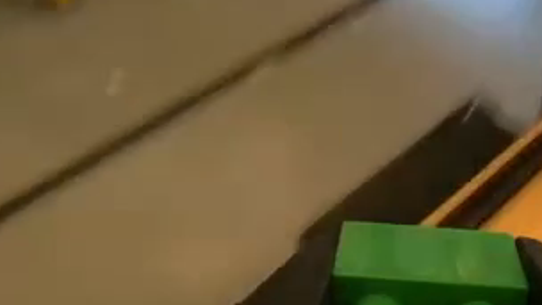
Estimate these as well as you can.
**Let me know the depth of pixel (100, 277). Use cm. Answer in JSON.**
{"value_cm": 163.3}

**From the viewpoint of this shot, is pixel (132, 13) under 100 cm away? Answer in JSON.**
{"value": false}

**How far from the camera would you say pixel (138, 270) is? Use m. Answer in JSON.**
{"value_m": 1.630}

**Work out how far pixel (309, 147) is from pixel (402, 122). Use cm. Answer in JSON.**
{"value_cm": 33.3}

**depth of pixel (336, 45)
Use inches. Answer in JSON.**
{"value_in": 91.6}

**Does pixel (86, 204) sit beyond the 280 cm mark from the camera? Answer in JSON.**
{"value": false}

